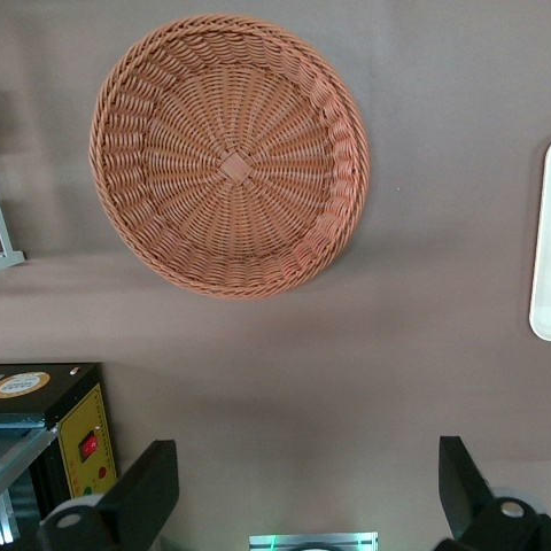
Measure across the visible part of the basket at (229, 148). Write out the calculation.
Real size ~ 29.4 cm
Edges: (90, 147), (369, 165)
Apparent size = sqrt((369 - 90)**2 + (165 - 147)**2) = 280 px
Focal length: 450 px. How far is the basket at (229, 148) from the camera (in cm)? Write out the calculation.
Depth = focal length * real size / apparent size = 450 * 29.4 / 280 = 47.2 cm
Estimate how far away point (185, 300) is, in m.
0.569
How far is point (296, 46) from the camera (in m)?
0.441
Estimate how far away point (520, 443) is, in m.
0.638
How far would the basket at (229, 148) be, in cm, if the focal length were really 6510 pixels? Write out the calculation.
Depth = focal length * real size / apparent size = 6510 * 29.4 / 280 = 683.5 cm
